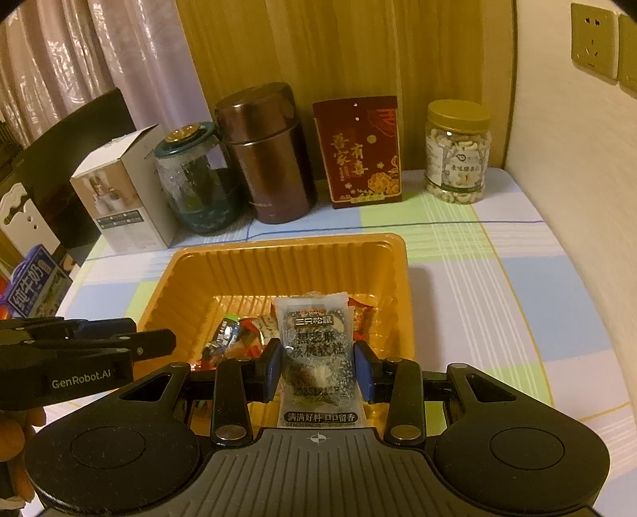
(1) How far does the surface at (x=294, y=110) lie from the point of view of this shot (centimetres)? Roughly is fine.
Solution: 35
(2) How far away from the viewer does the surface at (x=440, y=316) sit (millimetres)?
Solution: 292
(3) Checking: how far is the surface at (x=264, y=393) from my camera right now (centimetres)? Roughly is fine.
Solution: 9
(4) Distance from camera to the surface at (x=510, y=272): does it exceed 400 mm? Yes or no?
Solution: No
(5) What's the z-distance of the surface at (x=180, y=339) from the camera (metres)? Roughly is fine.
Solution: 0.31
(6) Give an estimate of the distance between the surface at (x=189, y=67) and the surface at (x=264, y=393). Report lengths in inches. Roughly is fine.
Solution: 56
